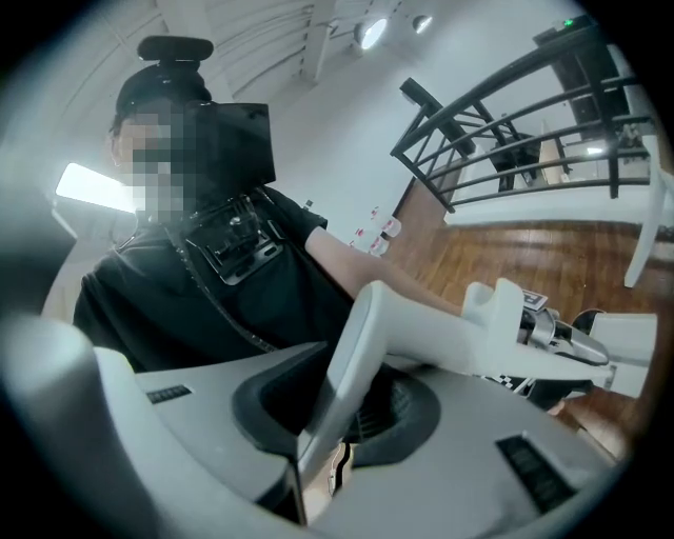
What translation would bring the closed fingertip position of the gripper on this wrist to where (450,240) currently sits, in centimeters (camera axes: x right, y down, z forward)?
(112.0, -30.1, 126.5)

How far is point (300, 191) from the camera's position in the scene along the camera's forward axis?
7.262 ft

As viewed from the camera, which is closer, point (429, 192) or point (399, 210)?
point (429, 192)

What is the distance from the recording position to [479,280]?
92.7 centimetres

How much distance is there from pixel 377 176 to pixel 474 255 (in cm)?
205.3

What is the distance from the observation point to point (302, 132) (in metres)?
2.035

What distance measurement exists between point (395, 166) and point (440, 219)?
1536mm

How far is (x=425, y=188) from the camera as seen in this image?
87.36 inches

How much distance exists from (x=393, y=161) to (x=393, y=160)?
0.023 m

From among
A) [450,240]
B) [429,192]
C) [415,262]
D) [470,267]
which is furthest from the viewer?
[429,192]

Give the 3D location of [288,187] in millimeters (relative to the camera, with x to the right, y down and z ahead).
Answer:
(-738, -1152, 2158)

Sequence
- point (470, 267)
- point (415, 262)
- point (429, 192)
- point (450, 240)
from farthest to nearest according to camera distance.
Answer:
point (429, 192) → point (415, 262) → point (450, 240) → point (470, 267)

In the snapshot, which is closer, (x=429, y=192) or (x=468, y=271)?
(x=468, y=271)

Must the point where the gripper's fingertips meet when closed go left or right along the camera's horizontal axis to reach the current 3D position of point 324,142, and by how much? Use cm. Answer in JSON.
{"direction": "left", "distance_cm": 19.9}

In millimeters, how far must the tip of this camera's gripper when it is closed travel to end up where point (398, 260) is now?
2051

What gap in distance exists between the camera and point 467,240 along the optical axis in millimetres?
1182

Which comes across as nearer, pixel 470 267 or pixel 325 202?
pixel 470 267

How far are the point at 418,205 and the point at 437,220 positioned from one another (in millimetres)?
650

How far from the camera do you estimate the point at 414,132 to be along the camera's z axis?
85.6 cm

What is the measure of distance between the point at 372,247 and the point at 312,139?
6.474ft

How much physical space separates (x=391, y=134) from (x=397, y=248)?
7.323 ft

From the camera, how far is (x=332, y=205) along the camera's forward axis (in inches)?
93.12

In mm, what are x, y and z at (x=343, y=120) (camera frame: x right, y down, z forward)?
(102, -2468, 2137)

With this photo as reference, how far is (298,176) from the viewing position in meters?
2.162

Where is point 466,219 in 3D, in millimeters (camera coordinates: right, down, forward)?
(1220, -439, 1238)

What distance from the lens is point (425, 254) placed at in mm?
1599
